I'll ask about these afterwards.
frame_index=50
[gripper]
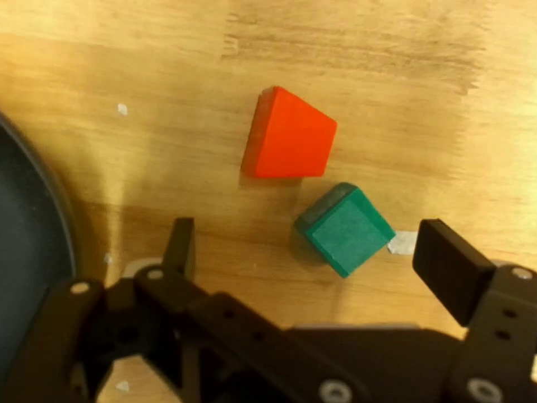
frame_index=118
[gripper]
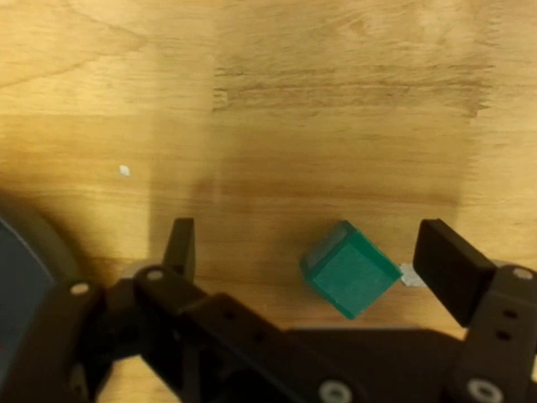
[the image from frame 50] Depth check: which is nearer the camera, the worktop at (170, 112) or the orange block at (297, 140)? the orange block
